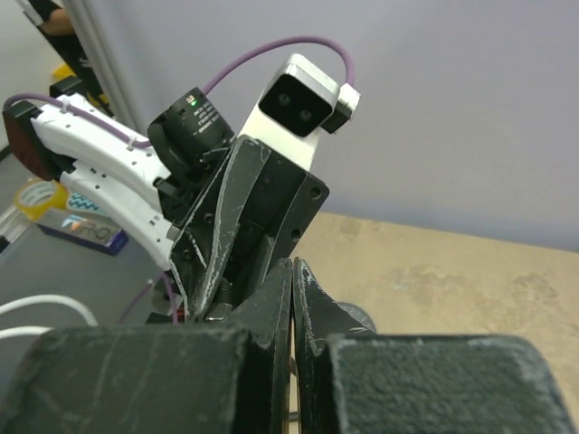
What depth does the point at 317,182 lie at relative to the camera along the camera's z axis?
0.809ft

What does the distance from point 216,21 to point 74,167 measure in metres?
0.318

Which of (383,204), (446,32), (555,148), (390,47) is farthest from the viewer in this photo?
(383,204)

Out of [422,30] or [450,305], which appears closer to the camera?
[422,30]

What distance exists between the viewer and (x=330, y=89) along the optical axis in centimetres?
23.3

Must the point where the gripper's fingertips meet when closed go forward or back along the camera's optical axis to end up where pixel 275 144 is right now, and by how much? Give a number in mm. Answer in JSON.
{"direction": "forward", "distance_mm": 98}

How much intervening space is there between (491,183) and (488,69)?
22.7 cm

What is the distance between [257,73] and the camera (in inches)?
24.33

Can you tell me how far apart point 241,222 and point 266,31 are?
17.07 inches

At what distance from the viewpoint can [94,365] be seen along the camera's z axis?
31 mm

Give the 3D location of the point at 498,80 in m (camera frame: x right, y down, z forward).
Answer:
(0.304, -0.213, 0.529)

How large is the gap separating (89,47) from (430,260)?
74.3 centimetres

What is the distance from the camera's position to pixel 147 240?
514mm

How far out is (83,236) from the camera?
71.1 centimetres

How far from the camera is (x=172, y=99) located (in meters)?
0.707

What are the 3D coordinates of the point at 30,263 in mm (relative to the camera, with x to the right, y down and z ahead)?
(-543, 84, 716)

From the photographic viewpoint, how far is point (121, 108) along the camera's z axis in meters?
0.720

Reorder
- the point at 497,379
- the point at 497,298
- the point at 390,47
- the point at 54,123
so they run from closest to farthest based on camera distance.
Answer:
the point at 497,379 < the point at 54,123 < the point at 390,47 < the point at 497,298

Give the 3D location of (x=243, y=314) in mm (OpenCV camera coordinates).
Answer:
(-13, 22, 87)

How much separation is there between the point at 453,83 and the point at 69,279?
0.774m

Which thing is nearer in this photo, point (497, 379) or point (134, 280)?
point (497, 379)

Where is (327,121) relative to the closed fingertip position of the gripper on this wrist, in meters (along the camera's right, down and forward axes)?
(0.023, -0.088, 0.098)

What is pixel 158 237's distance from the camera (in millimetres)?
512

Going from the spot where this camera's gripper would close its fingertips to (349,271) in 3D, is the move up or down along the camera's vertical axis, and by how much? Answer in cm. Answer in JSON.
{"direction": "down", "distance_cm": 7.7}

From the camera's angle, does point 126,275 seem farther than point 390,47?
Yes

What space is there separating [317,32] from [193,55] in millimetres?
229

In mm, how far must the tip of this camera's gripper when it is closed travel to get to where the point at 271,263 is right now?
76
